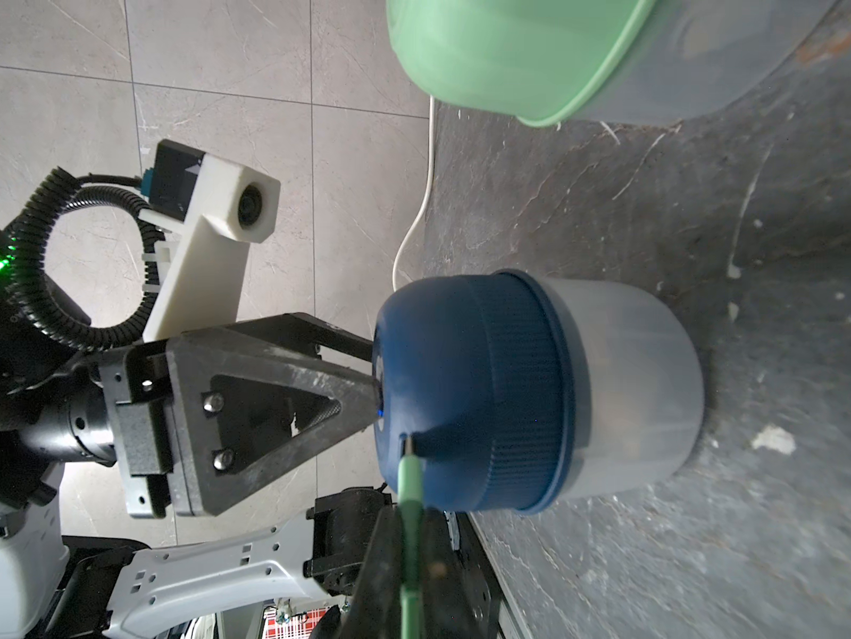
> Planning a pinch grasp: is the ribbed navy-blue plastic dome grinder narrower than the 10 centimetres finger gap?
yes
